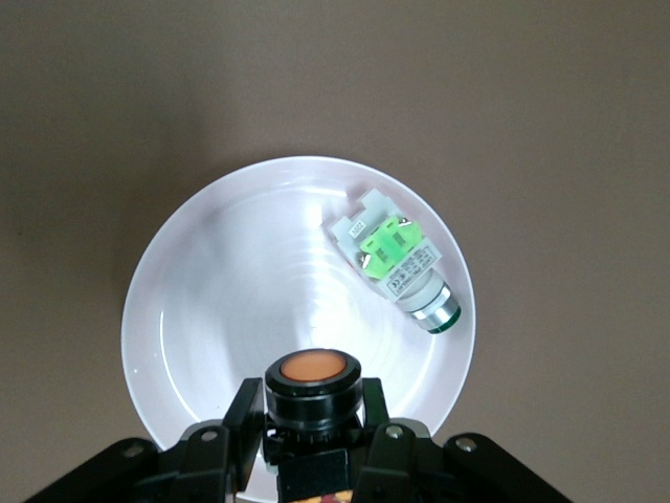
**Question:** How much distance lies between the orange switch seen at (313, 386) and the spot at pixel (3, 255), point to point?
A) 16.5 cm
B) 34.9 cm
**Answer:** A) 16.5 cm

**Question:** From the camera's point of view, is the spot at pixel (231, 369) or the orange switch seen at (313, 386) farther away?
A) the spot at pixel (231, 369)
B) the orange switch seen at (313, 386)
**Answer:** A) the spot at pixel (231, 369)

**Question:** camera to the spot at pixel (118, 343) distance pls
A) 47.0 cm
B) 31.0 cm
C) 20.4 cm
**Answer:** C) 20.4 cm

**Question:** is the spot at pixel (187, 354) further away than 50 cm from cam
A) No
B) Yes
**Answer:** A) No

**Question:** Let me check the distance from the spot at pixel (231, 369) to the spot at pixel (387, 78).
A) 17.8 cm
B) 9.9 cm
C) 32.2 cm
D) 5.5 cm
**Answer:** A) 17.8 cm

